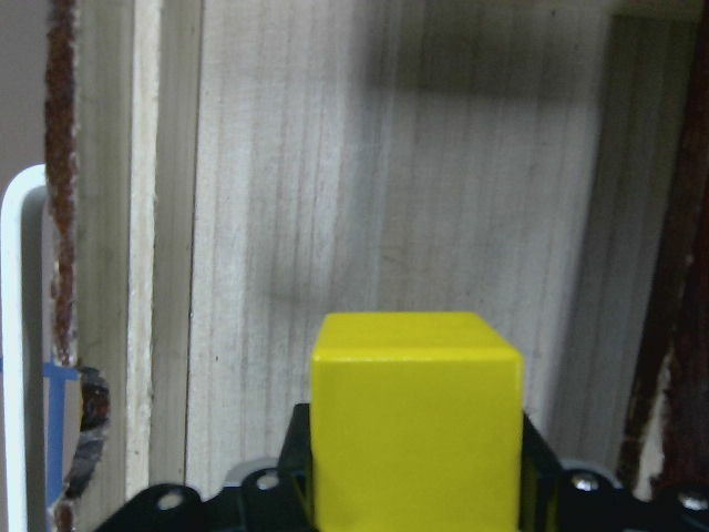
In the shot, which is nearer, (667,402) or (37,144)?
(667,402)

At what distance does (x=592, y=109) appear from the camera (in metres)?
0.210

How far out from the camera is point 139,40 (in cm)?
16.4

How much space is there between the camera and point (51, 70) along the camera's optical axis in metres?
0.134

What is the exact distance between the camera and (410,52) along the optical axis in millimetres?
204

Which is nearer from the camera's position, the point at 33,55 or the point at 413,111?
the point at 413,111

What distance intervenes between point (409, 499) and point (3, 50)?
0.337 meters

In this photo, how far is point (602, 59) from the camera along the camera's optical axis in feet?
0.680

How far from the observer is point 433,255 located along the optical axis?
0.215 metres

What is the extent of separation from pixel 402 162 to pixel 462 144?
0.025 meters

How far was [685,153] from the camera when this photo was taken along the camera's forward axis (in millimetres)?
135

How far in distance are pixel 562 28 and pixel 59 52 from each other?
179 mm

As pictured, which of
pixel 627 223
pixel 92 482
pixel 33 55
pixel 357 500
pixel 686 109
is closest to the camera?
pixel 357 500

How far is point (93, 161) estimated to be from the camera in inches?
5.83

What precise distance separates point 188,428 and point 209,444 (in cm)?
1.2

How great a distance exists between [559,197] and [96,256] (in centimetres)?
17.5

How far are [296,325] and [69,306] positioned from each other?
0.092m

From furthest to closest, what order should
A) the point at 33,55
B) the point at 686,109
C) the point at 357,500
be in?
the point at 33,55 > the point at 686,109 > the point at 357,500

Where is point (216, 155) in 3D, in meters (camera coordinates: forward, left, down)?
(0.207, 0.058, -0.044)

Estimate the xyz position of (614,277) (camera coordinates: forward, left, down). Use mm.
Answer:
(219, -109, 5)

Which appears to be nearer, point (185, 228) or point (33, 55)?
point (185, 228)

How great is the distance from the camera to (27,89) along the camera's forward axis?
0.993 ft

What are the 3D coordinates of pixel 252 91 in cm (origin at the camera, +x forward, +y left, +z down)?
(20.4, 4.3, -6.9)
